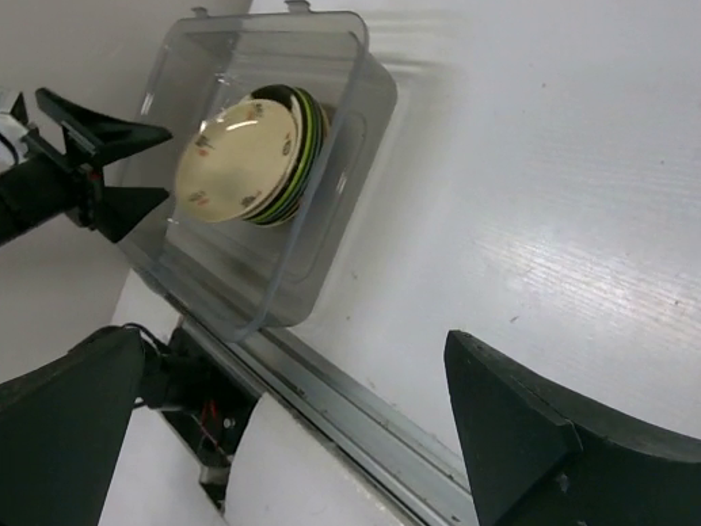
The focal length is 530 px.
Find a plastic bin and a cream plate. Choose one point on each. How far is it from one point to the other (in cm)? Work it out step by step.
Plastic bin: pixel (243, 277), depth ≈ 63.3 cm
Cream plate: pixel (240, 155), depth ≈ 59.2 cm
Difference in the image plane ≈ 13.6 cm
Depth difference = 63.3 - 59.2 = 4.1 cm
Distance = √(difference in the image plane² + depth difference²) = √(13.6² + 4.1²) = 14.2 cm
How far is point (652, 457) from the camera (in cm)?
6.3
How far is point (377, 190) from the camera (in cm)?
50.3
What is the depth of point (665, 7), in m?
0.35
